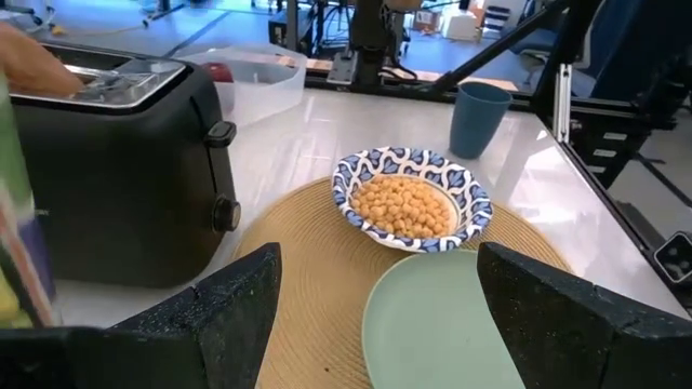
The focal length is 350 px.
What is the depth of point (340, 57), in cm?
81.2
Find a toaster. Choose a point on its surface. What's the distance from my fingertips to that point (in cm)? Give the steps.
Where the fingertips would meet: pixel (381, 259), depth ≈ 11.0 cm
Toaster: pixel (125, 142), depth ≈ 22.9 cm
Forward = object depth − fingertip depth = 22.9 − 11.0 = 11.9 cm
Right of the fingertips ≈ -15.7 cm
Down from the fingertips ≈ -5.6 cm
Distance = √(forward² + right² + down²) = √(11.9² + (-15.7)² + (-5.6)²) = 20.5 cm
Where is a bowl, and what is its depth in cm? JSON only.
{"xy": [385, 161], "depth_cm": 48.1}
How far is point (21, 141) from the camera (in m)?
0.225
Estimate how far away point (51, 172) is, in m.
0.237
